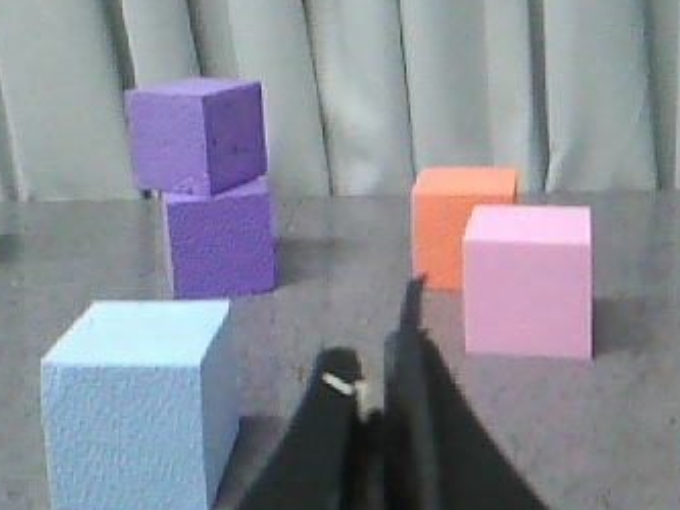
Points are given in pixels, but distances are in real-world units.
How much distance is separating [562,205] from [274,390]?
35.1cm

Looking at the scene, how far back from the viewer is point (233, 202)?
1.921ft

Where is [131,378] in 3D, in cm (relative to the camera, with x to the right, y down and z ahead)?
(-7.6, 4.4, 37.5)

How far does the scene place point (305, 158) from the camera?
2.636 feet

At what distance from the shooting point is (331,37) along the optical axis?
78.4cm

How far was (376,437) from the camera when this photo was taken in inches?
3.99

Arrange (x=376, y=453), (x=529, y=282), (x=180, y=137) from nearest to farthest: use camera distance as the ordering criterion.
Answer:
(x=376, y=453) → (x=529, y=282) → (x=180, y=137)

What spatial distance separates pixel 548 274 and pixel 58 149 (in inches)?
18.72

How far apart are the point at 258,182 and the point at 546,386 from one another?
229 millimetres

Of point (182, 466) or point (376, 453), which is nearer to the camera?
point (376, 453)

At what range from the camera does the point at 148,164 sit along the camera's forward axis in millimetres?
598

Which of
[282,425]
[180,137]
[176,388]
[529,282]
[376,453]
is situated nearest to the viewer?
[376,453]

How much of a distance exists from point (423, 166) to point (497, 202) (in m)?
0.227

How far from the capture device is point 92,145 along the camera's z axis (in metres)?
0.815

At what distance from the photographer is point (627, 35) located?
0.739 metres

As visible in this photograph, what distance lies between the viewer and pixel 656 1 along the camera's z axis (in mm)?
745

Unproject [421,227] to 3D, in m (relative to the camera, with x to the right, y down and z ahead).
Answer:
(0.048, -0.016, 0.585)

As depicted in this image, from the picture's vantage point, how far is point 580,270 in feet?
1.576

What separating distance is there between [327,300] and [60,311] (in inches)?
6.07

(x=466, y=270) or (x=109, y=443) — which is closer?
(x=109, y=443)

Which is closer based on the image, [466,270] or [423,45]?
[466,270]

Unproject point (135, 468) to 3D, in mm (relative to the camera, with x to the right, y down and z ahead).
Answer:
(-75, 78, 386)

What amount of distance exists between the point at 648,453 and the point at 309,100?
45.5 centimetres
